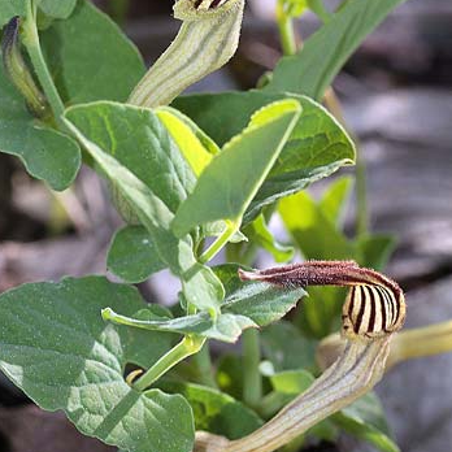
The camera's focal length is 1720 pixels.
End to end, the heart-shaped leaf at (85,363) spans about 3 cm.
